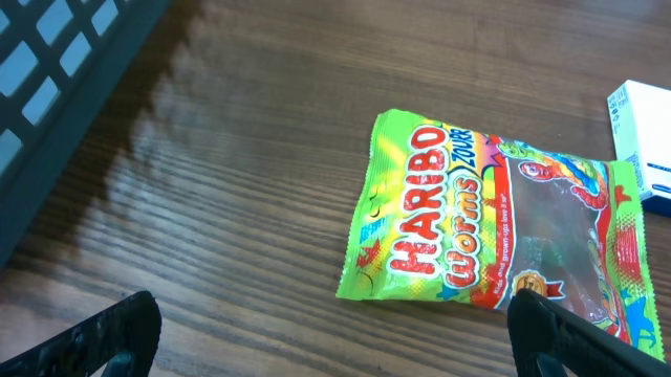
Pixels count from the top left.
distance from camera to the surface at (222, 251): 7.9 in.
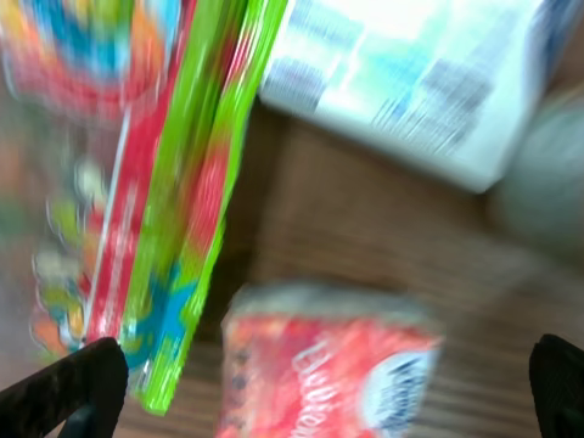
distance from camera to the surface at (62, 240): 4.4 in.
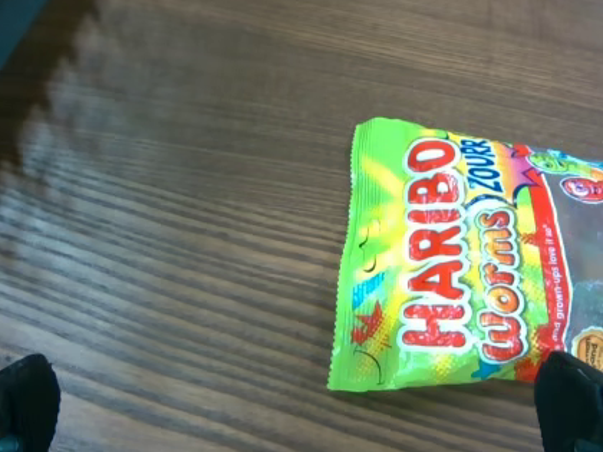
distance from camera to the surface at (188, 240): 8.6 in.
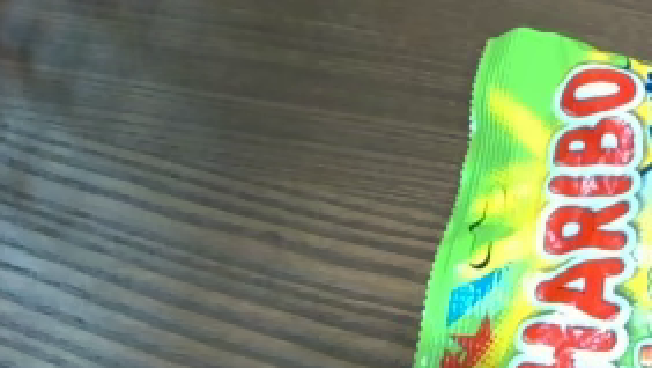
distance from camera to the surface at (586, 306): 7.1 in.
